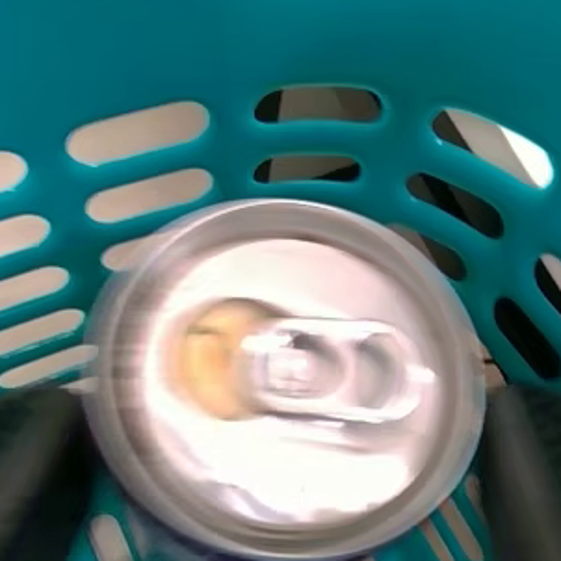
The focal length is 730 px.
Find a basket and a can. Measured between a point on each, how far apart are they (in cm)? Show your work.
Basket: at (169, 13), depth ≈ 11.1 cm
Can: at (283, 480), depth ≈ 9.9 cm
Gap across the image ≈ 7.2 cm
Depth gap = 11.1 - 9.9 = 1.2 cm
Distance = √(gap across the image² + depth gap²) = √(7.2² + 1.2²) = 7.3 cm
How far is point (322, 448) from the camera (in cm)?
10.1
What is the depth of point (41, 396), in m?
0.113
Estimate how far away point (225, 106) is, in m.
0.132
